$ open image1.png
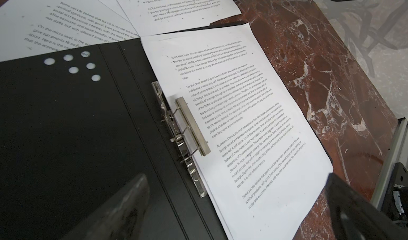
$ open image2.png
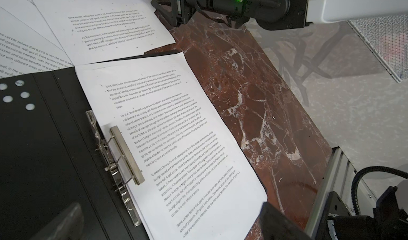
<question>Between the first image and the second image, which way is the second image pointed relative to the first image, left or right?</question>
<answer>right</answer>
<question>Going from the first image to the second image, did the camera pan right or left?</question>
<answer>right</answer>
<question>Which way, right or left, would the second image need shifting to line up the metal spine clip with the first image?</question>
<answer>right</answer>
